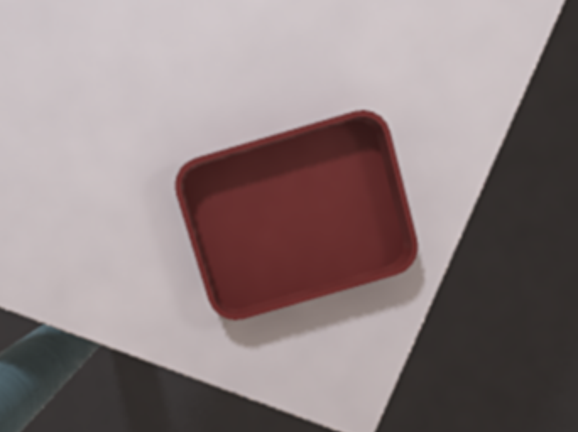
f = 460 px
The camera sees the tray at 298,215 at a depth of 43.5 cm.
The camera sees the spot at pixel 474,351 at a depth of 116.8 cm.
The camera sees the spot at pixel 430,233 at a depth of 45.3 cm.
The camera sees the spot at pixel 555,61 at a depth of 116.2 cm.
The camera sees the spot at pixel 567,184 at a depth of 117.8 cm.
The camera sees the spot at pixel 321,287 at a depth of 42.8 cm.
